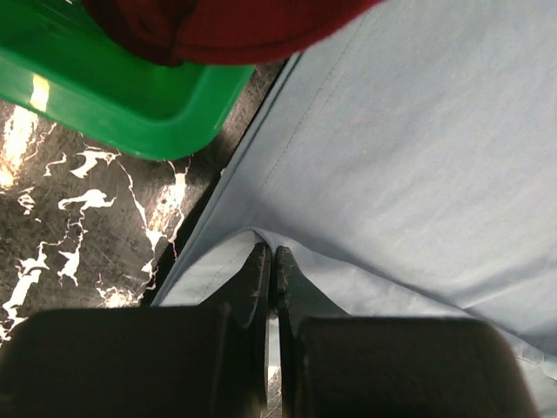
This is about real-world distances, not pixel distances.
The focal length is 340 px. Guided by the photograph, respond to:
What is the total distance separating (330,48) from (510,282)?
284 mm

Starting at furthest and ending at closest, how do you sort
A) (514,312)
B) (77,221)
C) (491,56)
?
(514,312) → (491,56) → (77,221)

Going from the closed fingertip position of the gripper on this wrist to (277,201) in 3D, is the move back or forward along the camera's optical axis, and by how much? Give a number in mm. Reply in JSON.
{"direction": "forward", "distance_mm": 39}

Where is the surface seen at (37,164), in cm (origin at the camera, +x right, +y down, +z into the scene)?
(-10.2, -2.0, 14.1)

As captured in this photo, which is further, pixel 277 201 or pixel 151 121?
pixel 277 201

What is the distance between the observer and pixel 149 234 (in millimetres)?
174

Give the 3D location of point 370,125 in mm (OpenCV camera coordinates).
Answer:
(49, -47, 183)

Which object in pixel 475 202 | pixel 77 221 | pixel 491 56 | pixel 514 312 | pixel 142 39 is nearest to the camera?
pixel 142 39

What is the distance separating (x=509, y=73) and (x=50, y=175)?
0.807 feet

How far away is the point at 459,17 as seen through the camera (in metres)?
0.168

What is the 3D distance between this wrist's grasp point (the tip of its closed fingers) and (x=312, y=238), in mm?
64

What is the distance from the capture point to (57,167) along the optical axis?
144 millimetres

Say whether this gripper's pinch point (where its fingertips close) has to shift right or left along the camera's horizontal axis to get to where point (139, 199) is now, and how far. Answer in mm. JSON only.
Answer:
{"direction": "left", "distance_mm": 66}

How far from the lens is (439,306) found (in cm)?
28.4

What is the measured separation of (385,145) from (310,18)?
0.135 m

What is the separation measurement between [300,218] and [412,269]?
0.112 metres

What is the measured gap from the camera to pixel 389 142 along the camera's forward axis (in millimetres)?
191

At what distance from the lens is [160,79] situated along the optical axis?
0.365ft

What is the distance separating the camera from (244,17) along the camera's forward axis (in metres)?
0.076

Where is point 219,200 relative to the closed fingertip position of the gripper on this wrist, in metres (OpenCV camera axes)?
(-0.029, -0.025, 0.027)

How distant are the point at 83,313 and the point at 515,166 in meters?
0.277

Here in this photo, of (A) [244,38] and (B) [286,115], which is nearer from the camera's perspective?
(A) [244,38]

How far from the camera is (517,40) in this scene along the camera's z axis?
185mm

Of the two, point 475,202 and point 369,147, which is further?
point 475,202

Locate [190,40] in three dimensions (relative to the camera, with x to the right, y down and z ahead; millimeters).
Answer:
(-23, -45, 87)

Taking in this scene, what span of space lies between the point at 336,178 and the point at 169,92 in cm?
11.4

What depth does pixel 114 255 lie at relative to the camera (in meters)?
0.174
